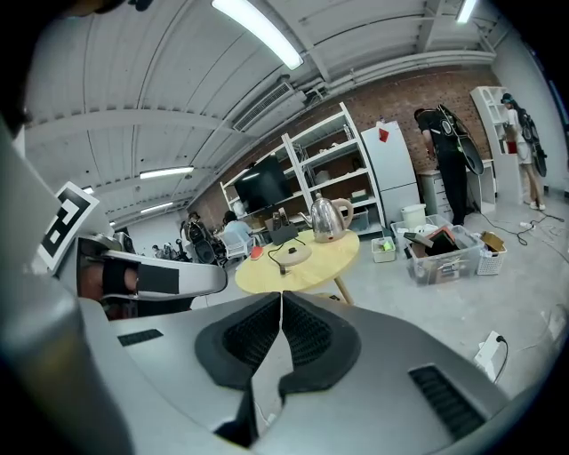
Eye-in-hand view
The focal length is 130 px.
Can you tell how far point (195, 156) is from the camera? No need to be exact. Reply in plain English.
Estimated at 2.8 meters.

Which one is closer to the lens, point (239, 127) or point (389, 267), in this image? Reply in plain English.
That's point (389, 267).

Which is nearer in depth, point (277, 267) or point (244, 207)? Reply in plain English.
Should be point (277, 267).

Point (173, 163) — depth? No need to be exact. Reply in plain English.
Close to 2.6 meters.

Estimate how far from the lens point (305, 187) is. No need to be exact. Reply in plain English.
Depth: 2.1 meters.

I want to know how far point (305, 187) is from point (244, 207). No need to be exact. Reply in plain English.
Around 1.4 meters, point to point.

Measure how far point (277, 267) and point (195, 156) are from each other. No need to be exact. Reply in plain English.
Close to 3.7 meters.

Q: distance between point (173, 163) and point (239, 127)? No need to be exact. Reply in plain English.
It's about 1.9 meters.

